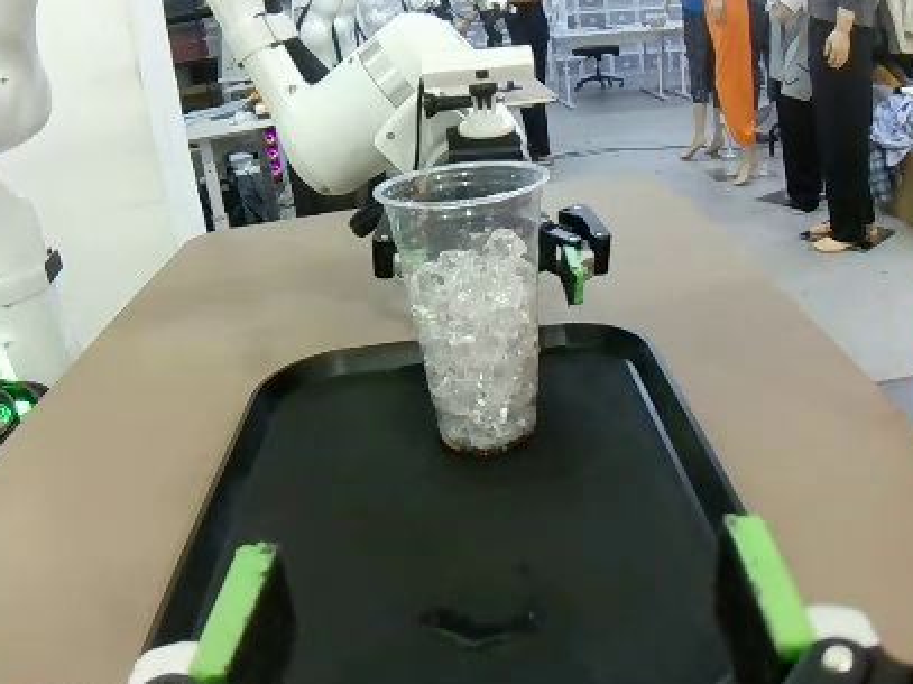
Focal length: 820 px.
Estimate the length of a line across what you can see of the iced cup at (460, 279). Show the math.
Actual span ≈ 15.6 cm
Edges: (460, 164), (460, 449)
Span in pixels = 449 - 164 = 285 px
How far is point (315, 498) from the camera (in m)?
0.407
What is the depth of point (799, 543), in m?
0.310
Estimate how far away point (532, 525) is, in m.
0.359
